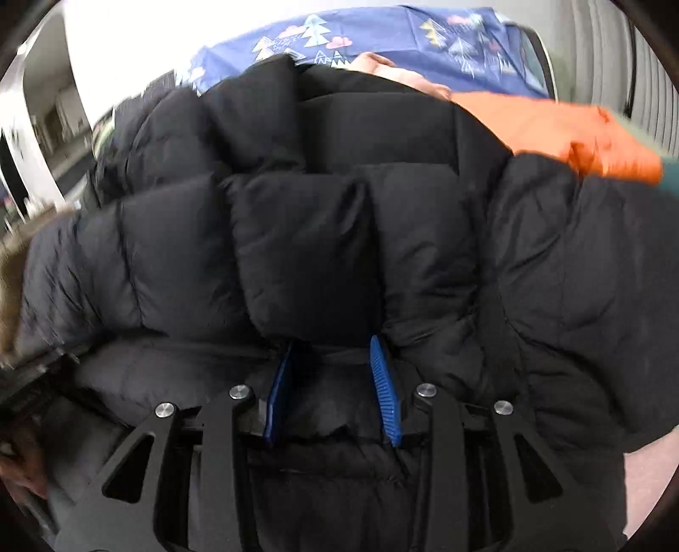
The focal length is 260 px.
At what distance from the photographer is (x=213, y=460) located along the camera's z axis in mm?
48

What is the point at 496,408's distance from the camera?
6.2 cm

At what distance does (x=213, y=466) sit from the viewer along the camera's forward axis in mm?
46

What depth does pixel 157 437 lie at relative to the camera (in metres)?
0.050

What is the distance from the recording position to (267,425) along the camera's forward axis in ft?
0.215

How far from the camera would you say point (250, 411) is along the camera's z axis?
7.1cm

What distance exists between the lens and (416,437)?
6.2 centimetres

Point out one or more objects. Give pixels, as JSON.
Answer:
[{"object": "orange garment", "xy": [569, 128]}]
